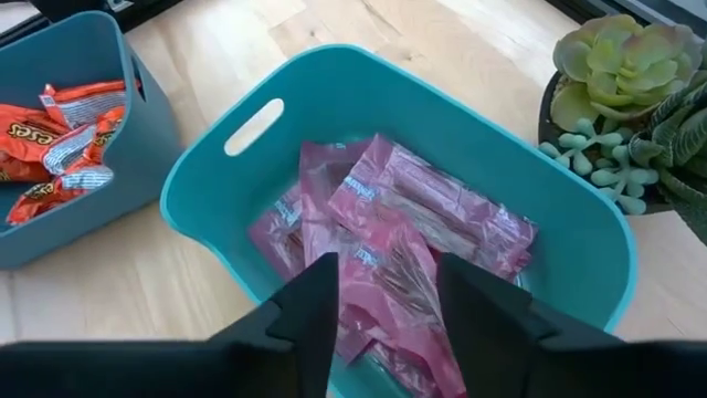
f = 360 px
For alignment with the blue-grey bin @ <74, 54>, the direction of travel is left.
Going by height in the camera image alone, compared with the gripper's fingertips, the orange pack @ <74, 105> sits higher.
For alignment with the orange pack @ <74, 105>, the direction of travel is left.
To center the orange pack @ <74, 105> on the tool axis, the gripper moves 0.252 m left and 0.026 m up.
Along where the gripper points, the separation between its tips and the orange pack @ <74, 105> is 0.213 m.
